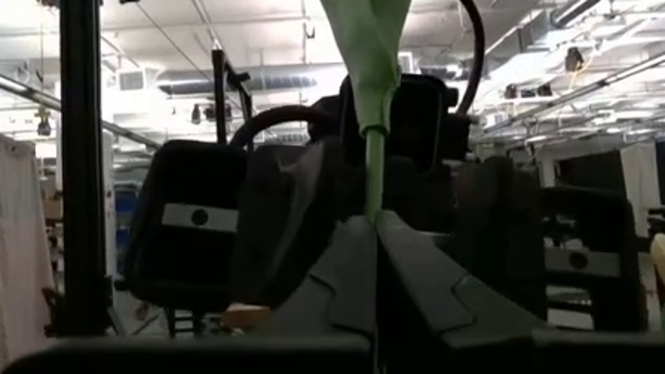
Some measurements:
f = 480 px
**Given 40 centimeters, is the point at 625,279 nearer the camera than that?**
yes

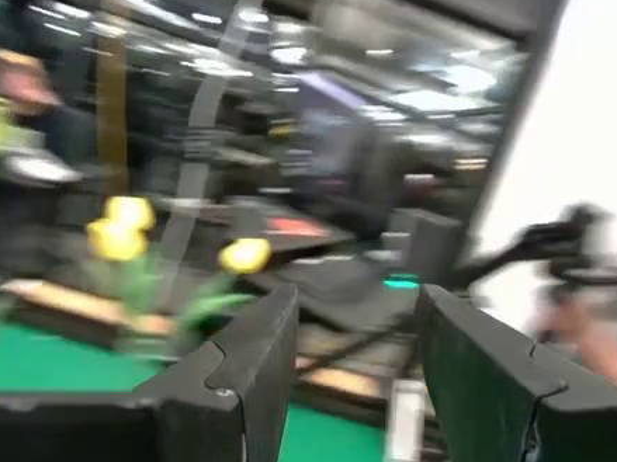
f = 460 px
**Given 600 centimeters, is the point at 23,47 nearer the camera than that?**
yes

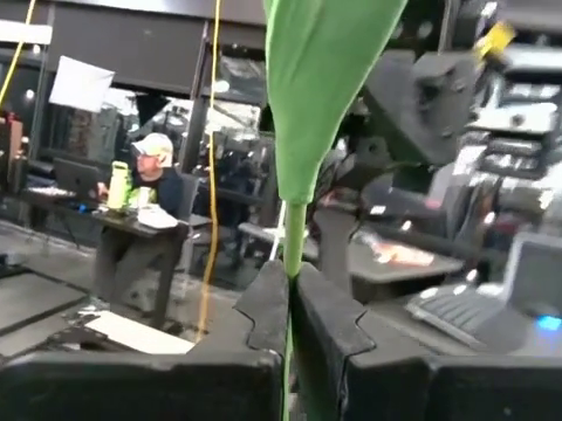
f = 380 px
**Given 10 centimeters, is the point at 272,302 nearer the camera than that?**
yes

